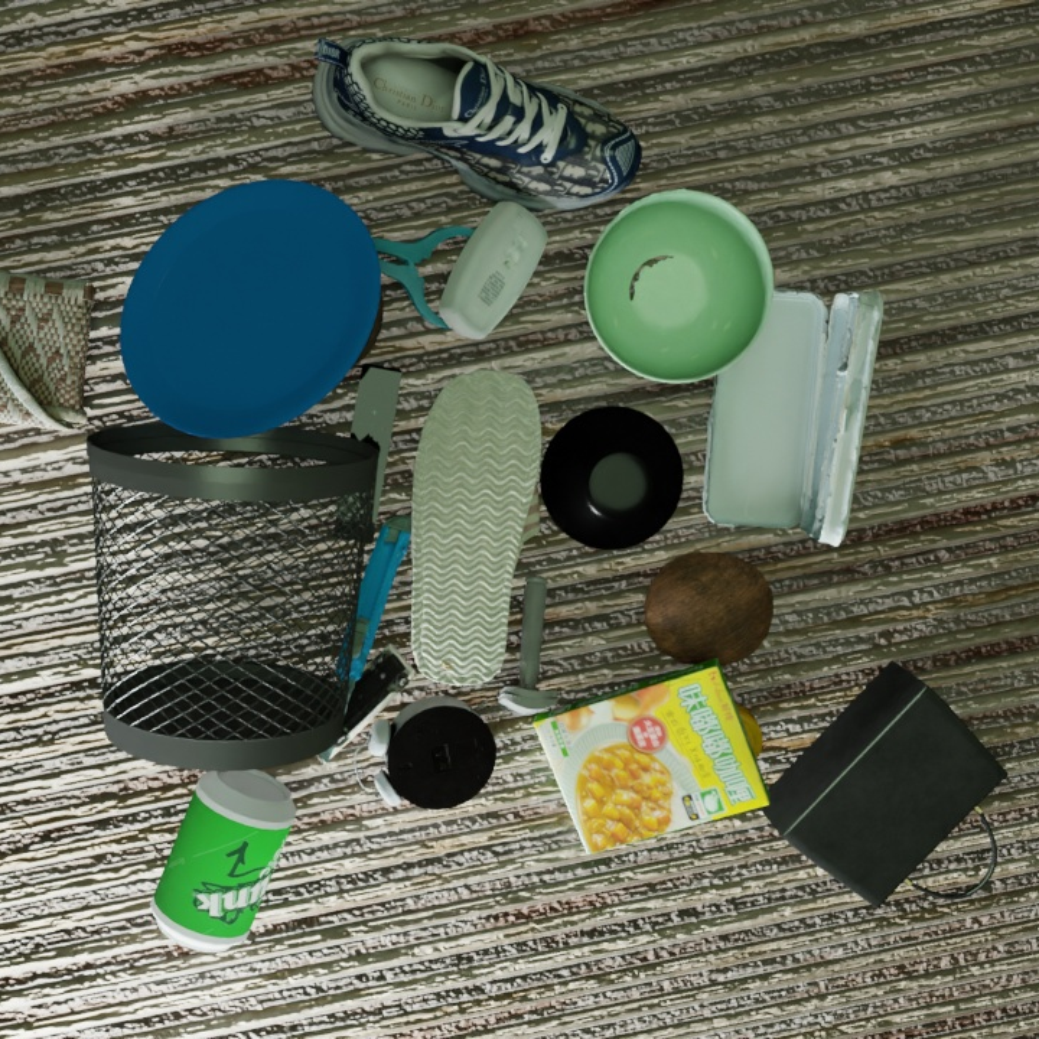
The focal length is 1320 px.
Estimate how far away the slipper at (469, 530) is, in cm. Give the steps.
Opposite edges: (491, 371), (445, 687)
Actual size across the line of sight ≈ 26.8 cm
Size in the image = √((491 − 445)² + (687 − 371)²) = 319 px
Distance = focal length × actual size / size in the image = 1320 × 26.8 / 319 = 110.9 cm
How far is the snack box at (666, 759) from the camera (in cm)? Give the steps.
Opposite edges: (560, 793), (745, 730)
Actual size across the line of sight ≈ 16.8 cm
Size in the image = √((745 − 560)² + (793 − 730)²) = 195 px
Distance = focal length × actual size / size in the image = 1320 × 16.8 / 195 = 113.7 cm
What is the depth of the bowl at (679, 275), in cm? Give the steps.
Opposite edges: (678, 189), (678, 384)
Actual size across the line of sight ≈ 15.9 cm
Size in the image = 384 − 189 = 195 px
Distance = focal length × actual size / size in the image = 1320 × 15.9 / 195 = 107.6 cm
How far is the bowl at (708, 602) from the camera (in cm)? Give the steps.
Opposite edges: (644, 608), (773, 608)
Actual size across the line of sight ≈ 11.2 cm
Size in the image = 773 − 644 = 129 px
Distance = focal length × actual size / size in the image = 1320 × 11.2 / 129 = 114.6 cm
